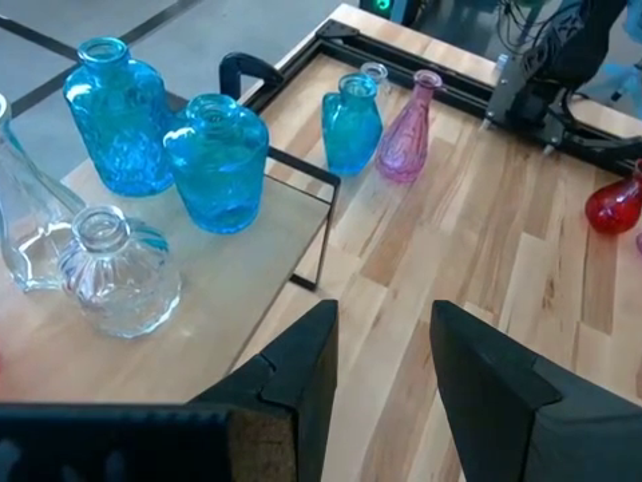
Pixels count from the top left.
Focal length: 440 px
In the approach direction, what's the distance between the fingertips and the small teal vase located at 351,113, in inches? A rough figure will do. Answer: 17 inches
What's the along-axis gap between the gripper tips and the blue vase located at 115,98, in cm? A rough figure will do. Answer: 20 centimeters
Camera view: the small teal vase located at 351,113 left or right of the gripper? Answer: Left
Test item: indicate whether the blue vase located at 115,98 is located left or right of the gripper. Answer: Left
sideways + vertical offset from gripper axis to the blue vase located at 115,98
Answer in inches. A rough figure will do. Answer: Left 7 inches, then up 2 inches
